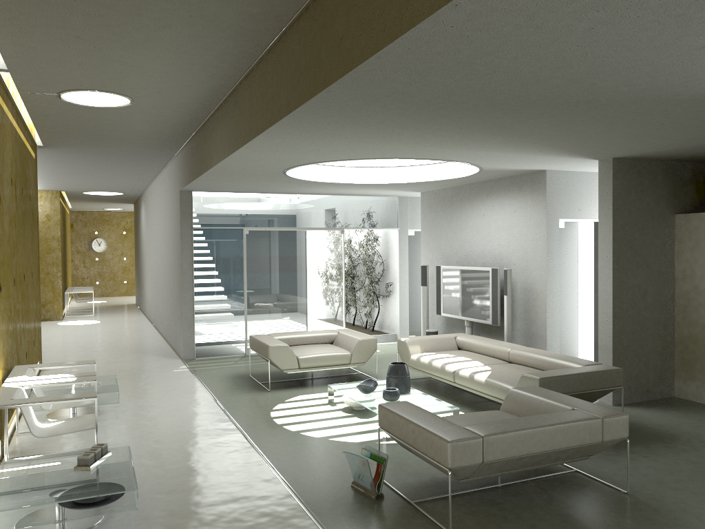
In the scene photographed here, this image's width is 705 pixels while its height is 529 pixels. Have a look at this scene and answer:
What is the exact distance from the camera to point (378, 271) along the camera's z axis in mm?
12074

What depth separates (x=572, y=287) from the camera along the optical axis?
7984mm

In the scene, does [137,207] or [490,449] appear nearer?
[490,449]

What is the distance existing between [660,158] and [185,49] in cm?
507

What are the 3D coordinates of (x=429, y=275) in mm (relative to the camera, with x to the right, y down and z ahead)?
(1298, 179, 10228)

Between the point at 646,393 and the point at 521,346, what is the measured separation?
144 centimetres

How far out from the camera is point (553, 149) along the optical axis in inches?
235

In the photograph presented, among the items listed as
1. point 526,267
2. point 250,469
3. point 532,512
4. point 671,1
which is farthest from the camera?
point 526,267

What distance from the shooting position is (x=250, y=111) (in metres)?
5.34

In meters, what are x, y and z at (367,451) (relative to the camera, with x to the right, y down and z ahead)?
(0.11, 1.37, 4.48)

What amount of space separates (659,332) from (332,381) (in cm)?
399

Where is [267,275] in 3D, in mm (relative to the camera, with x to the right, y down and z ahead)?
(-1427, 191, 10243)

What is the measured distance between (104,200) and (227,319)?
10471 millimetres

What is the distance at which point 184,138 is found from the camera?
8437mm

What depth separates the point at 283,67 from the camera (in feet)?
14.5

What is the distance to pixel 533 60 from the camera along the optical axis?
3.12m

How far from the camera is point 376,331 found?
12.0 meters

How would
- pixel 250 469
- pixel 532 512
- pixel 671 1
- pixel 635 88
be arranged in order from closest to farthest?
pixel 671 1 < pixel 635 88 < pixel 532 512 < pixel 250 469

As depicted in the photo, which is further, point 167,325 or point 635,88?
point 167,325

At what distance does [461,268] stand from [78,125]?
17.9 feet

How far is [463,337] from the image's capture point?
7963 millimetres

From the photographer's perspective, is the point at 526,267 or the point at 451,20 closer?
the point at 451,20

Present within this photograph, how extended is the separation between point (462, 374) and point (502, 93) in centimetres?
360
